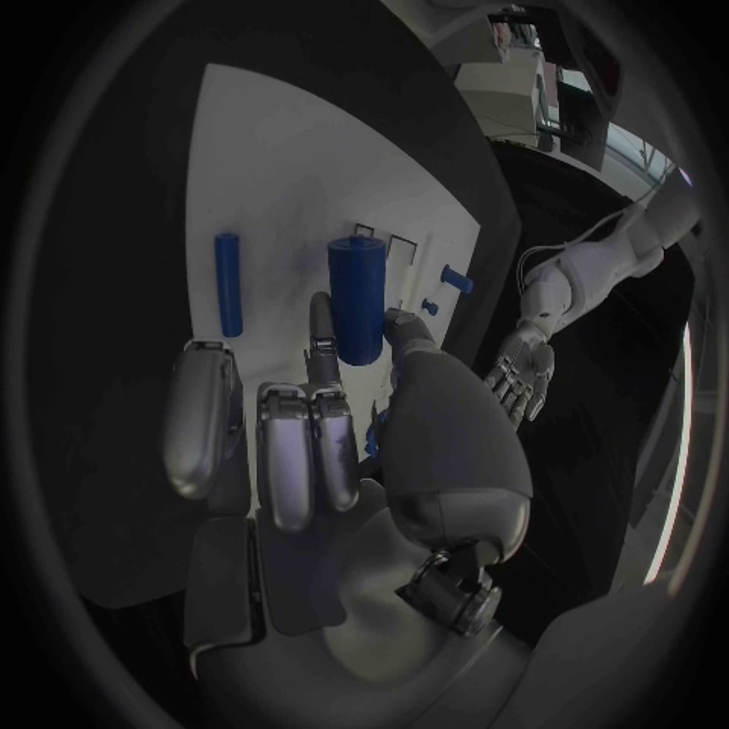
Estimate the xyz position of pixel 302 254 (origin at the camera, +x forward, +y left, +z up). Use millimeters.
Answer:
(135, 40, 62)

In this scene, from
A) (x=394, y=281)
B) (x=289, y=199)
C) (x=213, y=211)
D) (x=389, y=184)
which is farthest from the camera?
(x=394, y=281)

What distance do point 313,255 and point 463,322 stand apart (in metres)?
0.389

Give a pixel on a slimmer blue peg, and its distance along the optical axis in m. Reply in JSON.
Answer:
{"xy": [228, 281], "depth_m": 0.098}

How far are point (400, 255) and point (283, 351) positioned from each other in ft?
0.414

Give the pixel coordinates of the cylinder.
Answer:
[357,296]

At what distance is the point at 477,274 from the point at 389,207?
0.981 feet

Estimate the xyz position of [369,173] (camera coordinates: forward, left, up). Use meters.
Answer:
(0.137, -0.008, 0.121)

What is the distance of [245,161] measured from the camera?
84mm

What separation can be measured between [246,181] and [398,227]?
0.139 meters

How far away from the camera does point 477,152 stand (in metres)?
0.208

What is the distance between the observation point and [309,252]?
0.138 metres

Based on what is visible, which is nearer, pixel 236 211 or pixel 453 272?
pixel 236 211

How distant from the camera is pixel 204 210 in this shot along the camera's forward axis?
82 mm

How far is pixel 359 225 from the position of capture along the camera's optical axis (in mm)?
149

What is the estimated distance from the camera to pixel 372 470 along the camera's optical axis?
0.467 m

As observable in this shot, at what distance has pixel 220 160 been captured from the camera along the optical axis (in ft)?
0.246

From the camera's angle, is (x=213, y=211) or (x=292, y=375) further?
(x=292, y=375)

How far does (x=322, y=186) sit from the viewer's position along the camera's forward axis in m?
0.120
